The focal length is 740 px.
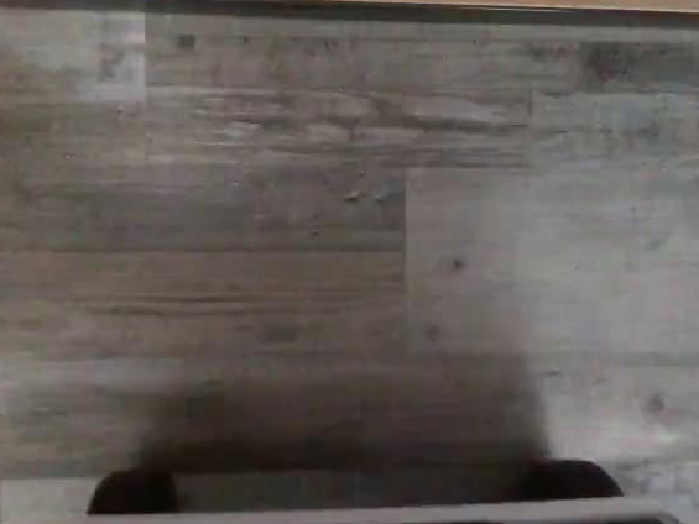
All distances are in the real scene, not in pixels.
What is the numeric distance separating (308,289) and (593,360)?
297 mm

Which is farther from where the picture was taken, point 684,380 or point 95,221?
point 684,380

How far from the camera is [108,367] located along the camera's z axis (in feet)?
2.361

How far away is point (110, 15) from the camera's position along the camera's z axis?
2.337 feet

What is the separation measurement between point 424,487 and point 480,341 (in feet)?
0.514

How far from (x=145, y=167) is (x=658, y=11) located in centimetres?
49.8

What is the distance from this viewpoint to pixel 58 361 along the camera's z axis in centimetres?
71.6

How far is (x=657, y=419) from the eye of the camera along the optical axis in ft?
2.507

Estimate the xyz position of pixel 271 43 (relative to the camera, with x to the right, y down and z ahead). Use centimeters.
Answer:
(-7.5, -21.0, 72.4)

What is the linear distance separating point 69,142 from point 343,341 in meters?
0.322

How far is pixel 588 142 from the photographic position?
0.749m

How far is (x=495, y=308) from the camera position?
2.449 feet

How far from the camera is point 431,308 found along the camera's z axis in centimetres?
74.2

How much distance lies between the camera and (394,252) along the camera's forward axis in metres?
0.737

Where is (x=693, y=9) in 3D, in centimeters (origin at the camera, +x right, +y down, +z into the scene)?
(31.5, -23.1, 68.9)

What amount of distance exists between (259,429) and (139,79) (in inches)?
14.01

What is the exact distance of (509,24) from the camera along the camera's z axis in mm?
741

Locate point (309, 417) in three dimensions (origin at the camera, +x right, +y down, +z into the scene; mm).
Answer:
(-39, 153, 735)

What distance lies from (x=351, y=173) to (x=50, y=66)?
0.300 m
